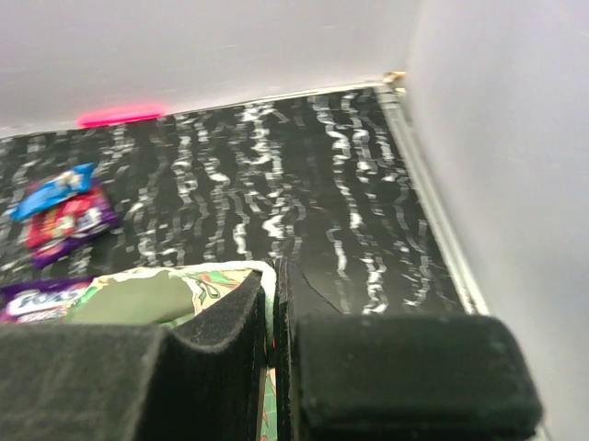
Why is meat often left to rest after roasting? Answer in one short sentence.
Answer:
Resting helps the meat keep its juices when it is cut.
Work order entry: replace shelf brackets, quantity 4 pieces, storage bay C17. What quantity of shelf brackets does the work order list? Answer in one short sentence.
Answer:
The work order lists 4 pieces.
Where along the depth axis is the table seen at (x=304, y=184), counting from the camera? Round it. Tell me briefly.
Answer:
Close to 59 cm.
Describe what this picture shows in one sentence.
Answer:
A gripper's dark fingers reach over a black surface with white marble-like veins, near a patterned greenish item and several colourful packets, with pale walls behind and to the right.
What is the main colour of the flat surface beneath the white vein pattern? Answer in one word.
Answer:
Black
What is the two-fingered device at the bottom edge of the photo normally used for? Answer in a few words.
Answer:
Gripping and picking up objects
